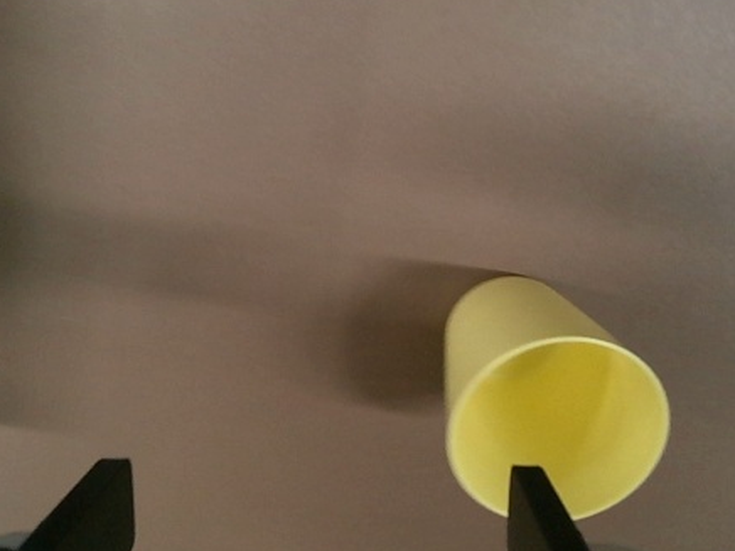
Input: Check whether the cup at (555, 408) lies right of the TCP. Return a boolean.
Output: True
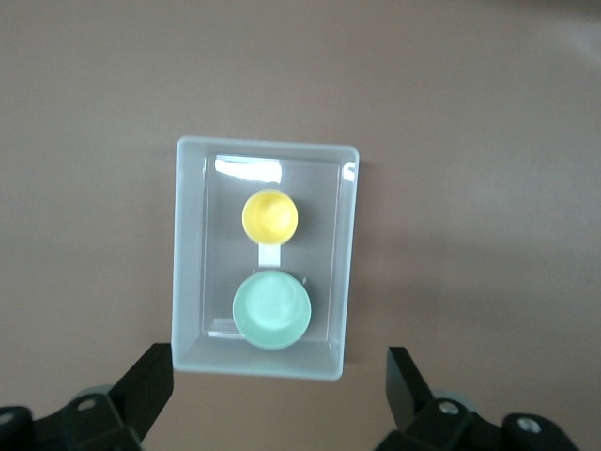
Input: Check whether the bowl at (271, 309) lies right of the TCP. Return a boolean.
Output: False
